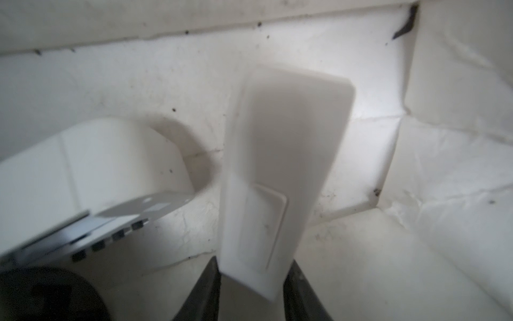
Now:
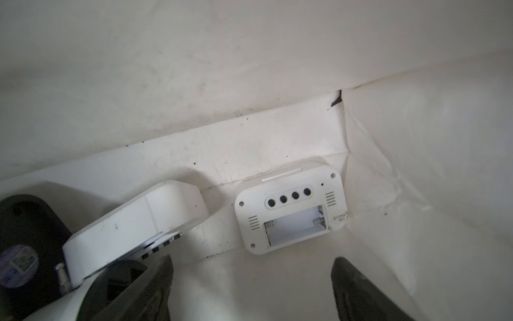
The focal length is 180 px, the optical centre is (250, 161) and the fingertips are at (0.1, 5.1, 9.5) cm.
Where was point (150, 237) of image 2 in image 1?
[70, 221]
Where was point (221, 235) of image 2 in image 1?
[211, 226]
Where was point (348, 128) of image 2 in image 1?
[414, 75]
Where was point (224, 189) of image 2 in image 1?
[219, 159]
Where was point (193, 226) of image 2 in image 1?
[167, 209]
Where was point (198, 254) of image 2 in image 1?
[175, 254]
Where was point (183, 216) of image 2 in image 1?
[141, 183]
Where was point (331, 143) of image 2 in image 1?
[380, 100]
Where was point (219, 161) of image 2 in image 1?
[215, 110]
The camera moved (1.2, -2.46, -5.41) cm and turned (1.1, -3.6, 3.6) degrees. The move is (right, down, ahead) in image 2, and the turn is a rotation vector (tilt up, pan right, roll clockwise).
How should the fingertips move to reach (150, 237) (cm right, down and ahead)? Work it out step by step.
Same point in image 1: (70, 221)
Lens distortion: small
With the camera's turn undone = (70, 221) rotated by (-1.1, 3.6, -3.6) degrees = (94, 232)
Parallax in x = 94 - 150 = -56 px
Pixels from centre = 94 - 250 = -156 px
Depth = (focal length · move right - pixels from centre · move ahead) / parallax = (180 · 1.2 - (-156) · (-5.41)) / (-56) = (216 - 843.96) / (-56) = -627.96 / (-56) = 11.2 cm
Right of the camera ≈ -6.2 cm
Down from the camera ≈ 4.4 cm
Offset = (right, down, depth) - fingertips = (-6.2, 4.4, 11.2) - (0.1, 5.1, 9.5) = (-6.3, -0.7, 1.7) cm
Between the fingers? no
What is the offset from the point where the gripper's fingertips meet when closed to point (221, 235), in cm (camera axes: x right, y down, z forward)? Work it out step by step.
Same point in image 1: (211, 226)
Lens distortion: small
With the camera's turn undone = (211, 226) rotated by (-1.1, 3.6, -3.6) degrees = (227, 231)
Parallax in x = 227 - 221 = 6 px, too small to triangulate
Depth ≈ 16.0 cm
Right of the camera ≈ -2.6 cm
Down from the camera ≈ 6.2 cm
Offset = (right, down, depth) - fingertips = (-2.6, 6.2, 16.0) - (0.1, 5.1, 9.5) = (-2.7, 1.1, 6.5) cm
Between the fingers? no
